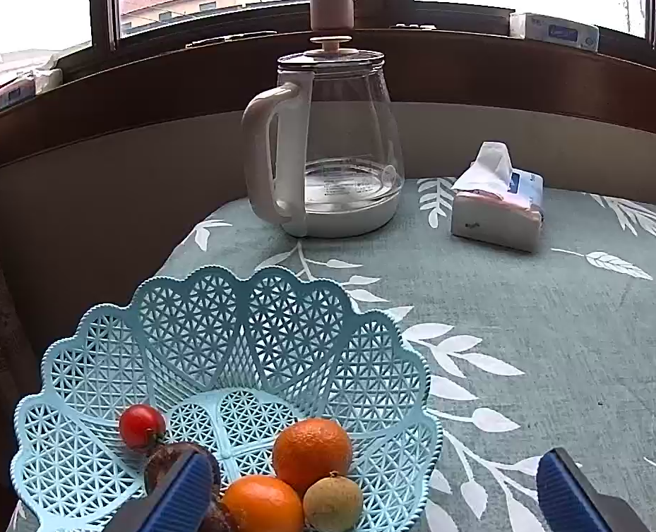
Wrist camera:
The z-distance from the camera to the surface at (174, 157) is 68.4 cm.
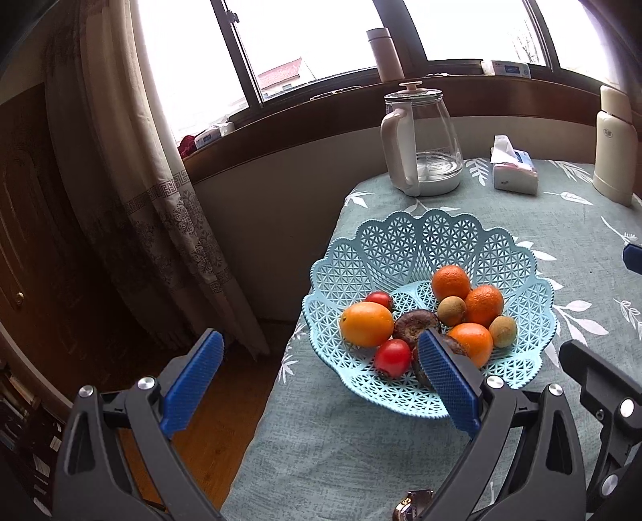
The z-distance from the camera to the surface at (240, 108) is 73.6 cm.
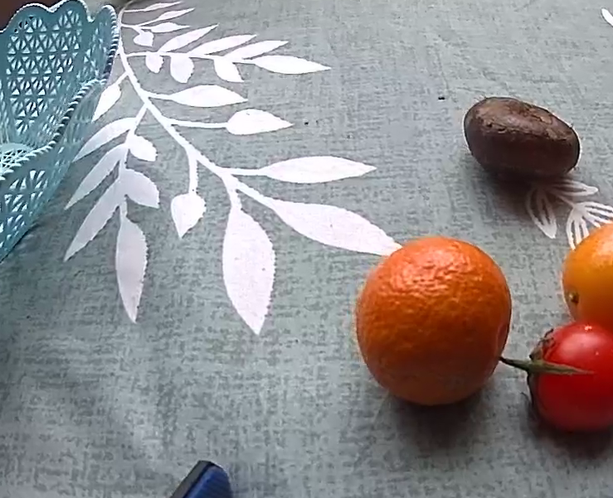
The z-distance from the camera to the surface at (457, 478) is 10.5 cm.
